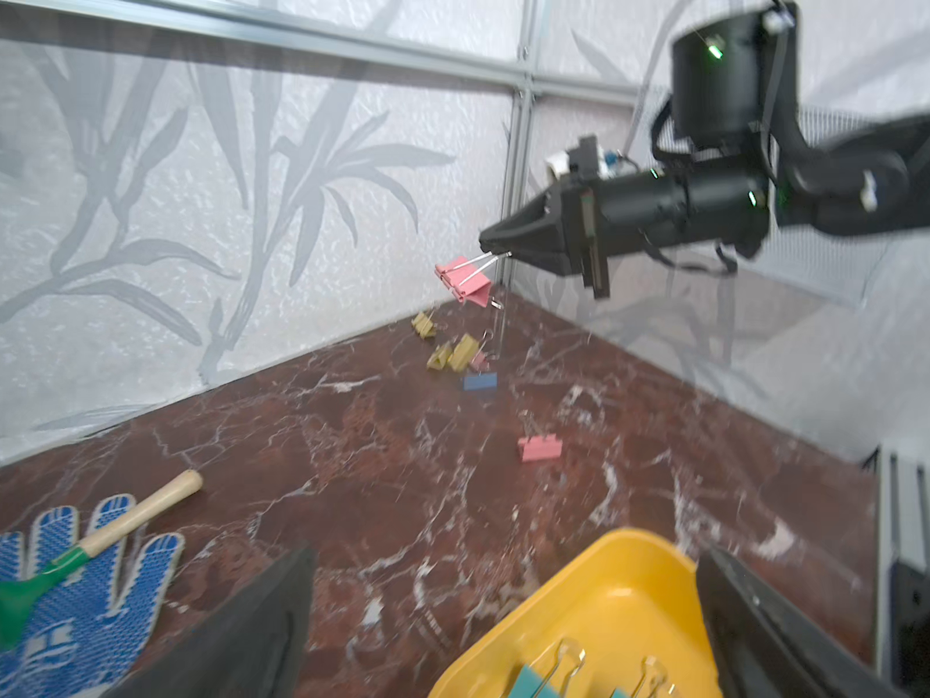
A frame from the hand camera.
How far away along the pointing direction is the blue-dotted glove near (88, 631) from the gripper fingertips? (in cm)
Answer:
10.7cm
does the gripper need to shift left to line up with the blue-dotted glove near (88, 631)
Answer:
yes
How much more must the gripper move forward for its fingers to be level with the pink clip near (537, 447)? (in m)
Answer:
0.317m
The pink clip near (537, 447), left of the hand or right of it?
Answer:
right
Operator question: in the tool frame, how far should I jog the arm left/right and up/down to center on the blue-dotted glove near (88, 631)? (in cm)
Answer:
left: 30.6cm; down: 21.9cm
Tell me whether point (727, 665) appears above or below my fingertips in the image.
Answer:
below
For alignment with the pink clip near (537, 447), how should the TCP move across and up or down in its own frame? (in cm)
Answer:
right: 4.4cm; down: 23.5cm
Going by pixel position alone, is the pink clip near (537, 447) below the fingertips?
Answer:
no
